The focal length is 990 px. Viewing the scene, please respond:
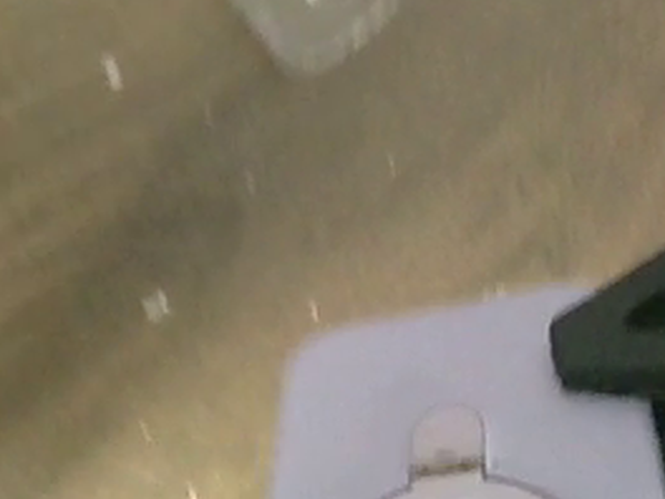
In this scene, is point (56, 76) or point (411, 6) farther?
point (411, 6)

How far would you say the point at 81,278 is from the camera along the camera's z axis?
0.296m

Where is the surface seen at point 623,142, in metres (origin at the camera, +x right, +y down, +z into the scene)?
(0.149, -0.054, 0.503)

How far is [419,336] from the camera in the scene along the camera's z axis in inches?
8.20

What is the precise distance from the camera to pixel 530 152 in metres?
0.451

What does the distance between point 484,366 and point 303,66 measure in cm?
21.0

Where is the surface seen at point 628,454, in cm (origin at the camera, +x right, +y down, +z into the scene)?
(5.2, 3.6, 17.0)

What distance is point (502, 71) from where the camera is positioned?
457 mm

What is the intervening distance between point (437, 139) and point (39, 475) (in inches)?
8.63

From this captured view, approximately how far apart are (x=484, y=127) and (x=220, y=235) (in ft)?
0.512

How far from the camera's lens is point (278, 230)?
347 mm

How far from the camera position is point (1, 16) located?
0.306 m

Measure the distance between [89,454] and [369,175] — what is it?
15.9cm

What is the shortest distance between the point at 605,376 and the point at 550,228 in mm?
272

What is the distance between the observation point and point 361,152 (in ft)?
1.260

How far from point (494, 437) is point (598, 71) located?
36.7 cm

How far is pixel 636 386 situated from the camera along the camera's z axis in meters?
0.176

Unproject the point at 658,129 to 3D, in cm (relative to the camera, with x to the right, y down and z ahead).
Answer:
(17.5, -6.4, 52.9)

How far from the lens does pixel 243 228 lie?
338mm

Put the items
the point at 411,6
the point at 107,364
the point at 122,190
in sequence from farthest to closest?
the point at 411,6 > the point at 122,190 > the point at 107,364

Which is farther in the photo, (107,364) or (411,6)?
(411,6)

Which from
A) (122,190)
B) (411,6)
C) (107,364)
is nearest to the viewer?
(107,364)
